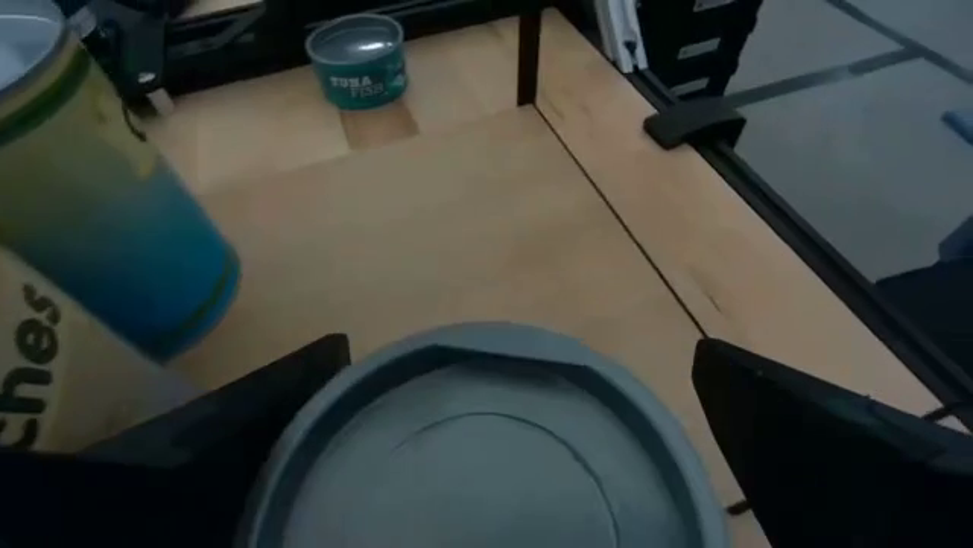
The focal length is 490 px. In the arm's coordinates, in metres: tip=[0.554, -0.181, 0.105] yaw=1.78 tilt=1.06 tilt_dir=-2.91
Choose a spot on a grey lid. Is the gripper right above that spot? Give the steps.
Grey lid: at (473, 458)
Where the gripper would land: (534, 459)
Error right in the picture ≈ -0.011 m
Error up in the picture ≈ -0.029 m
Picture right, in the arm's axes = (cos(yaw), sin(yaw)) = (cos(1.78), sin(1.78)) = (-0.208, 0.978)
Picture up, in the arm's axes = (-sin(yaw), cos(yaw)) = (-0.978, -0.208)
Move = error right × picture right + error up × picture up = -0.011 × (-0.208, 0.978) + (-0.029) × (-0.978, -0.208) = (0.031, -0.005) m
Target = tip + move = (0.554, -0.181) + (0.031, -0.005) = (0.585, -0.186) m
Distance to move = √(0.031² + (-0.005)²) = 0.031 m
Lined up (within 0.02 m)? 0.031 ≥ 0.02, so no
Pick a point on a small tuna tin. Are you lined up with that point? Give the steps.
Small tuna tin: at (358, 63)
Where the gripper would land: (534, 459)
Error right in the picture ≈ -0.095 m
Error up in the picture ≈ 0.248 m
Picture right, in the arm's axes = (cos(yaw), sin(yaw)) = (cos(1.78), sin(1.78)) = (-0.208, 0.978)
Picture up, in the arm's axes = (-sin(yaw), cos(yaw)) = (-0.978, -0.208)
Move = error right × picture right + error up × picture up = -0.095 × (-0.208, 0.978) + 0.248 × (-0.978, -0.208) = (-0.223, -0.144) m
Target = tip + move = (0.554, -0.181) + (-0.223, -0.144) = (0.331, -0.325) m
Distance to move = √((-0.223)² + (-0.144)²) = 0.265 m
Lined up (within 0.02 m)? 0.265 ≥ 0.02, so no
